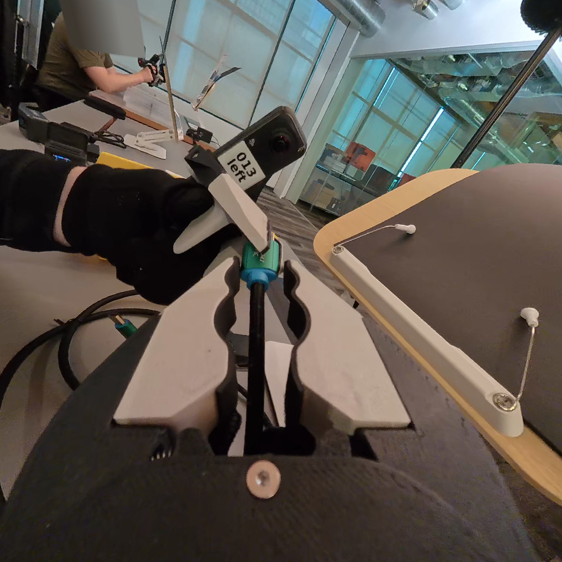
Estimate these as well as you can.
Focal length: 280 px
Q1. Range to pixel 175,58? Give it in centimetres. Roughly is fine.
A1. 411

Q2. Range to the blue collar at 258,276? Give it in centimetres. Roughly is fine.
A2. 14

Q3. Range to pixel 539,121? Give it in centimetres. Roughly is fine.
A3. 376

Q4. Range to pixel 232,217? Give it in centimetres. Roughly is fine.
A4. 15

